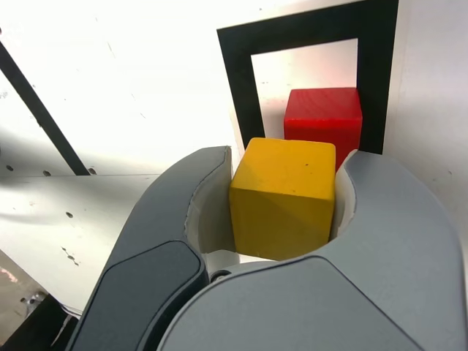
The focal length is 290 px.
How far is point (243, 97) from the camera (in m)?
0.195
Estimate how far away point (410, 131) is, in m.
0.181
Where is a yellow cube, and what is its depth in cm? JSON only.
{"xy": [282, 198], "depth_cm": 10.2}
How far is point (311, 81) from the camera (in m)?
0.177
